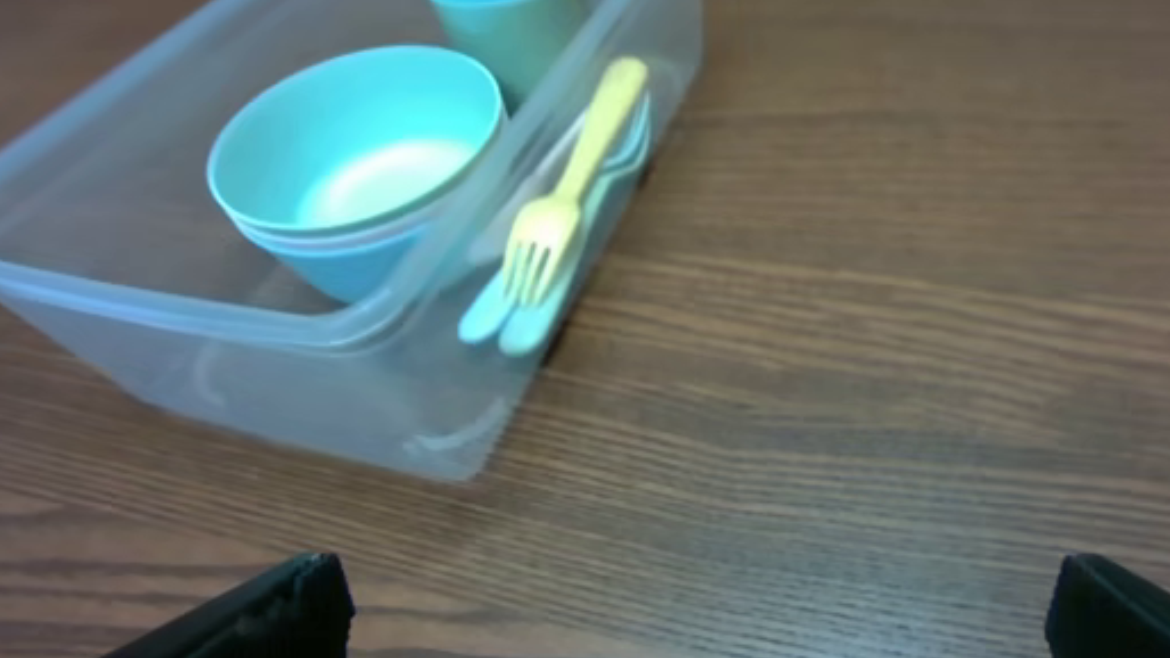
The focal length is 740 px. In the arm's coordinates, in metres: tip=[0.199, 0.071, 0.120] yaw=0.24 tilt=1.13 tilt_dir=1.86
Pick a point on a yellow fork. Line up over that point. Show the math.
Yellow fork: pixel (563, 190)
Where the gripper would land: below the image
Gap right in the image ~ -0.058 m
Gap up in the image ~ 0.188 m
Image right, in the arm's axes = (cos(yaw), sin(yaw)) = (cos(0.24), sin(0.24)) = (0.971, 0.238)
Image up, in the arm's axes = (-sin(yaw), cos(yaw)) = (-0.238, 0.971)
Move = gap right * image right + gap up * image up = -0.058 * (0.971, 0.238) + 0.188 * (-0.238, 0.971) = (-0.101, 0.169) m
Target = tip + move = (0.199, 0.071) + (-0.101, 0.169) = (0.098, 0.240) m
Length of the move = sqrt((-0.101)**2 + 0.169**2) = 0.197 m
Lined up to begin with (within 0.02 m)? 0.197 >= 0.02, so no
